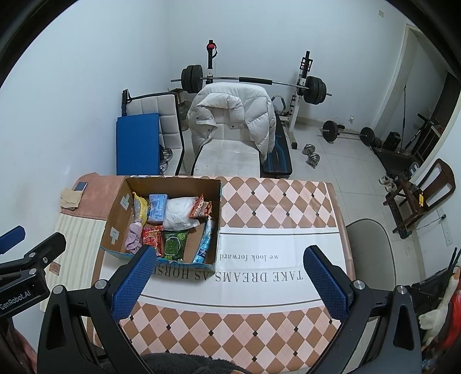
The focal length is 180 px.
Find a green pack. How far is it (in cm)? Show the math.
Pixel: (174, 244)
Endpoints: (164, 245), (185, 245)
Size in the image = 185 − 164 = 21 px
Real size ≈ 5.8 cm
Distance = focal length × real size ÷ size in the image = 180 × 5.8 ÷ 21 = 49.7 cm
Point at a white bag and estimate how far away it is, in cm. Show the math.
Pixel: (180, 213)
Endpoints: (179, 197), (181, 230)
Size in the image = √((181 − 179)² + (230 − 197)²) = 33 px
Real size ≈ 10.0 cm
Distance = focal length × real size ÷ size in the image = 180 × 10.0 ÷ 33 = 54.5 cm
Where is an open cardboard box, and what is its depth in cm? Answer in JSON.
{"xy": [118, 213], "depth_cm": 49.3}
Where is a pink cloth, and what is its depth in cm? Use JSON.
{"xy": [133, 237], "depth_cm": 46.1}
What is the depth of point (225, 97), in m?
1.011
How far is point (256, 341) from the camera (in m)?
0.354
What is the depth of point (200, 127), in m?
1.163
